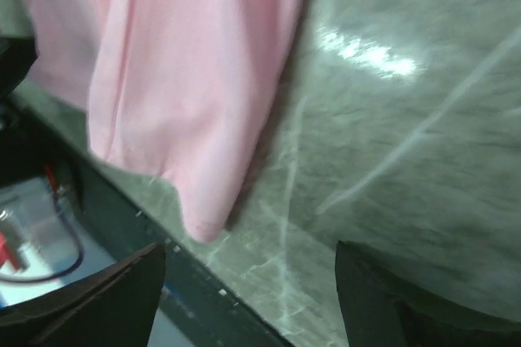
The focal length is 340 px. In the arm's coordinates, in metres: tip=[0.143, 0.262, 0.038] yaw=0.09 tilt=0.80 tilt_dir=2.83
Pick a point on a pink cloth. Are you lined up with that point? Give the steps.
Pink cloth: pixel (173, 78)
Spot straight below the gripper: (289, 223)
Offset right in the image ≈ -0.064 m
Offset up in the image ≈ 0.059 m
Image right, in the arm's axes = (cos(yaw), sin(yaw)) = (cos(0.09), sin(0.09)) = (0.996, 0.090)
Image up, in the arm's axes = (-sin(yaw), cos(yaw)) = (-0.090, 0.996)
Move = offset right × image right + offset up × image up = -0.064 × (0.996, 0.090) + 0.059 × (-0.090, 0.996) = (-0.069, 0.053) m
Goal = tip + move = (0.143, 0.262) + (-0.069, 0.053) = (0.074, 0.315) m
Length of the move = √((-0.069)² + 0.053²) = 0.087 m
Lined up (within 0.02 m)? 0.087 ≥ 0.02, so no
